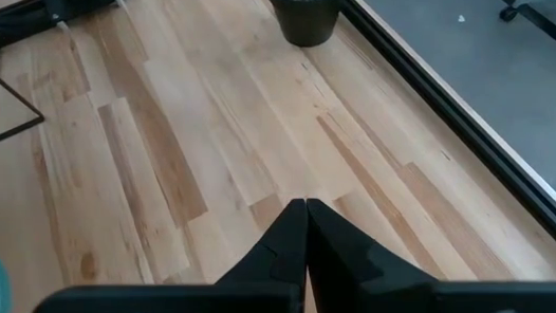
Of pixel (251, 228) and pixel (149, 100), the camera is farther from pixel (149, 100).
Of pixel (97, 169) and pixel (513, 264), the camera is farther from pixel (97, 169).
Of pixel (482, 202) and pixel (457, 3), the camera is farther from pixel (457, 3).
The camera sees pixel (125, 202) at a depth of 0.44 m.
